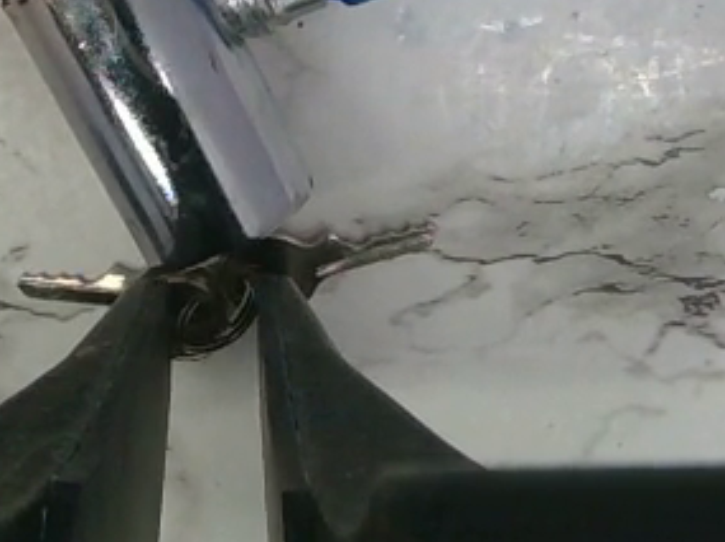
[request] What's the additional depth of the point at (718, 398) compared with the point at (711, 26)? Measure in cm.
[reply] 2.9 cm
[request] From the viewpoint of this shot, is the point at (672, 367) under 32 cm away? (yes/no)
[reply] yes
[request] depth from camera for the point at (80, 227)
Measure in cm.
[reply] 14.9 cm
